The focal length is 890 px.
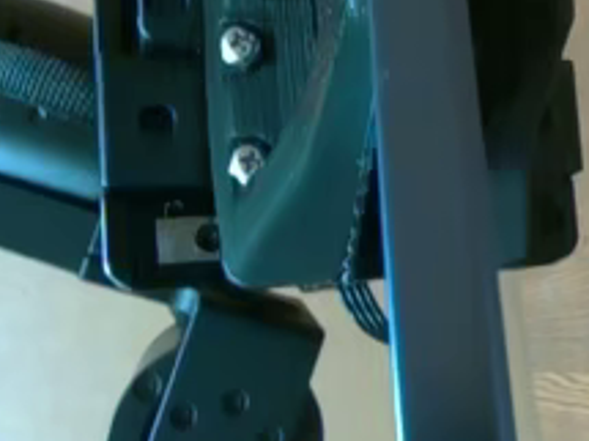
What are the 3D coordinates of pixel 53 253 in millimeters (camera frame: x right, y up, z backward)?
(-57, -8, -242)

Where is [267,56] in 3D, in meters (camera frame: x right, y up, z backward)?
(-0.004, 0.028, -0.155)

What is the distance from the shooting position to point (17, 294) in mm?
938

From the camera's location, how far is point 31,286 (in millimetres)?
939

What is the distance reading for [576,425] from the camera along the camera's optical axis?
2.553 feet

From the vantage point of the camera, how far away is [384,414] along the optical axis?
0.91 metres

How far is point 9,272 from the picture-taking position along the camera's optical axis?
940 mm

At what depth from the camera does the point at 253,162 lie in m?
0.15

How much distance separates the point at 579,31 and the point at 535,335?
1.073ft

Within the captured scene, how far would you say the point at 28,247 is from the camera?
24.3cm

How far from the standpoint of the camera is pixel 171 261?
18.4cm

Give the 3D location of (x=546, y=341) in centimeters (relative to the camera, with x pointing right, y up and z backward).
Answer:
(24.4, -11.8, -84.1)

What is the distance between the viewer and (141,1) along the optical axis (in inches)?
6.75
